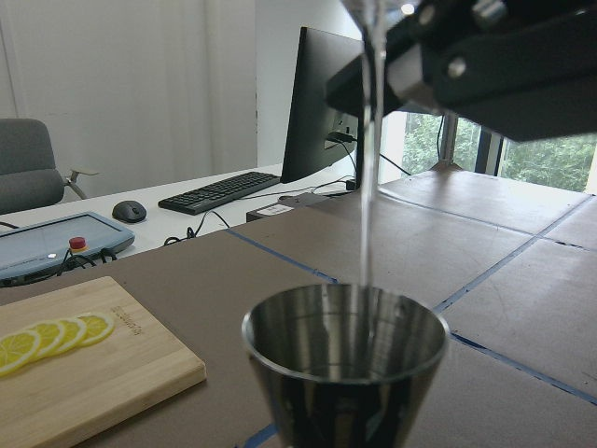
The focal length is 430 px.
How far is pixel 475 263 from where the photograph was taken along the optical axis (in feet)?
2.182

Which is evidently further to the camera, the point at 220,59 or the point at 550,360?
the point at 220,59

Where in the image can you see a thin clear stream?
[370, 187]

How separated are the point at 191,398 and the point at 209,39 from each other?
2346 millimetres

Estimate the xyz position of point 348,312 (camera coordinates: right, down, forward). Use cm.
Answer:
(2.3, 4.0, 20.0)

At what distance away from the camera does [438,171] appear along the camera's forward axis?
124.8 centimetres

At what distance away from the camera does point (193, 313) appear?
0.515 m

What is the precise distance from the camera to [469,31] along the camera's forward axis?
100mm

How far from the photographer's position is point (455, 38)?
0.102 meters

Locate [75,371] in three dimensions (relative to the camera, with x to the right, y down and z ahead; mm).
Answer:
(-200, 130, 387)

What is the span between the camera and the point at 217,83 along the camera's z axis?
95.39 inches

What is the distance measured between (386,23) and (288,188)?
4.281 feet

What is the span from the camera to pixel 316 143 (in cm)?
102.7

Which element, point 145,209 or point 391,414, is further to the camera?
point 145,209

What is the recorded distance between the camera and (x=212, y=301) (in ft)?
1.776

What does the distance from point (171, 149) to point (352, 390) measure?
2822 millimetres

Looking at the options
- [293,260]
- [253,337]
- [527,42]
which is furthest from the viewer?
[293,260]

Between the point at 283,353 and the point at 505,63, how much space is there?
5.76 inches

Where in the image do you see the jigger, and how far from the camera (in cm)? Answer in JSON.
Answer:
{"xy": [345, 358], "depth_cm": 20.1}
